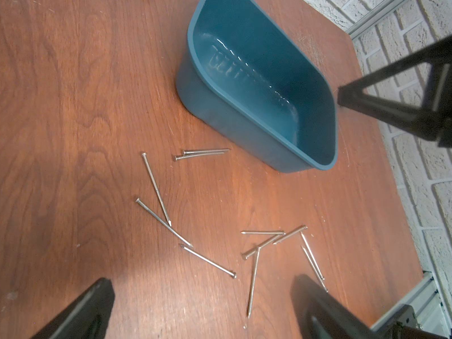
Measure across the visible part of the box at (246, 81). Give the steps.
Real span ≈ 22.9 cm
Edges: (189, 23), (331, 168)
Span in the image = √((331 − 189)² + (168 − 23)²) = 203 px
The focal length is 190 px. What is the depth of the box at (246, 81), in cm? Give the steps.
Depth = focal length × real span ÷ span in the image = 190 × 22.9 ÷ 203 = 21.4 cm
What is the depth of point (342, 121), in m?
0.46
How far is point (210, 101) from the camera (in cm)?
20.2
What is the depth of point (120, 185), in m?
0.18
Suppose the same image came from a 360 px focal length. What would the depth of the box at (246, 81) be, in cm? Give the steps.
Depth = focal length × real span ÷ span in the image = 360 × 22.9 ÷ 203 = 40.6 cm
